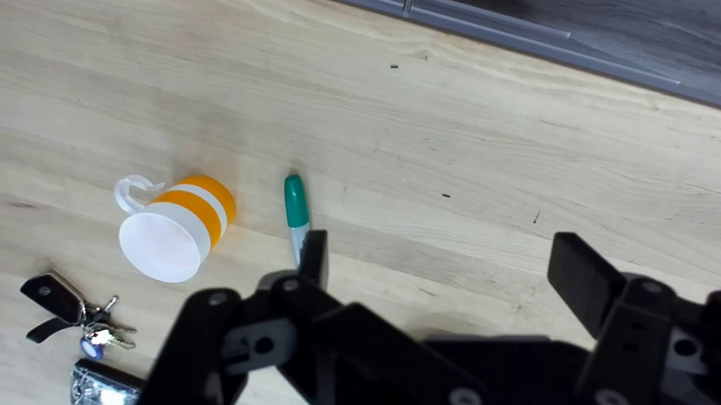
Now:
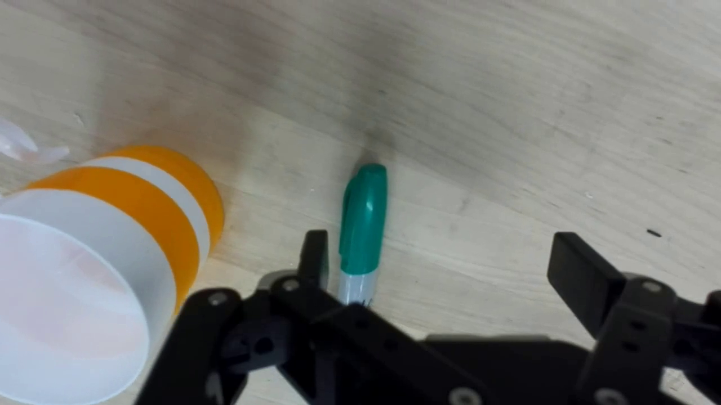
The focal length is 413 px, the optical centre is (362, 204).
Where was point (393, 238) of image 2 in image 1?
[315, 208]
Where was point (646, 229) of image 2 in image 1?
[442, 194]
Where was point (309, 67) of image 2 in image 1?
[257, 134]
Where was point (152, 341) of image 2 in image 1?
[201, 255]
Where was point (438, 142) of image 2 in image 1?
[323, 161]
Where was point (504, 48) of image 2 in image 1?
[341, 117]
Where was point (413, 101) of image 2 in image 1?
[307, 144]
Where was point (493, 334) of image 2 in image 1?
[380, 255]
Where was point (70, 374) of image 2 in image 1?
[176, 271]
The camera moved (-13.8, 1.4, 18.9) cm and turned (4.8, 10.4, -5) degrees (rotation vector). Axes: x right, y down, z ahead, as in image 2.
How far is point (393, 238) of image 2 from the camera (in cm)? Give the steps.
Same point in image 1: (315, 208)
Lens distortion: small
Corrected for the turn = (315, 208) rotated by (-4.8, -10.4, 5) degrees = (235, 236)
Shift in x = 235 - 393 = -158 px
Pixels from centre = 235 - 362 = -127 px
Depth = (focal length * move right - pixels from centre * move ahead) / shift = (413 * (-13.8) - (-127) * 18.9) / (-158) = (-5699.4 - (-2400.3)) / (-158) = -3299.1 / (-158) = 20.9 cm
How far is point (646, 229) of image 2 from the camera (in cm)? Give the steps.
Same point in image 1: (442, 194)
Lens distortion: small
Corrected for the turn = (442, 194) rotated by (-4.8, -10.4, 5) degrees = (365, 232)
Shift in x = 365 - 646 = -281 px
Pixels from centre = 365 - 362 = 3 px
Depth = (focal length * move right - pixels from centre * move ahead) / shift = (413 * (-13.8) - 3 * 18.9) / (-281) = (-5699.4 - 56.7) / (-281) = -5756.1 / (-281) = 20.5 cm
